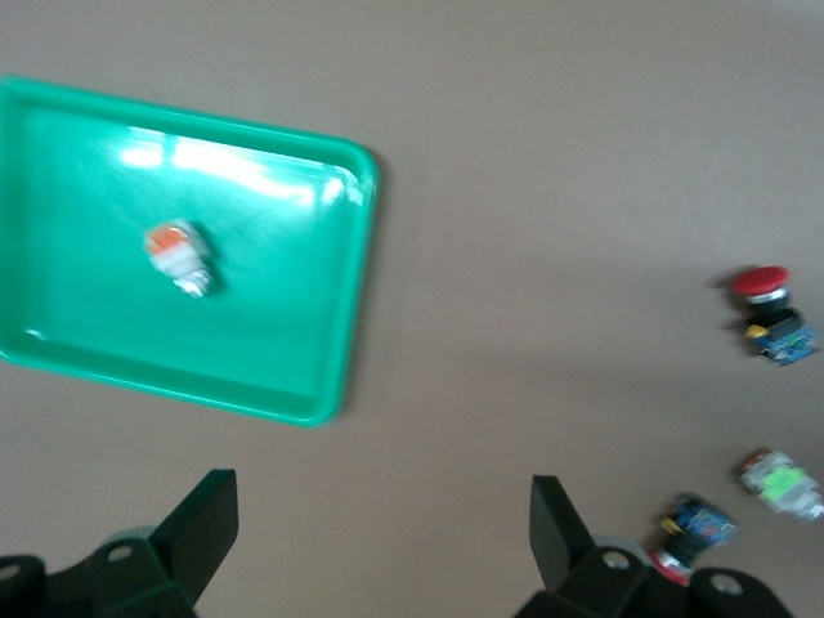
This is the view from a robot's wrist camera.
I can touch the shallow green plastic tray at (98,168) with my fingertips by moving 27.4 cm left, 16.8 cm up and 29.3 cm forward.
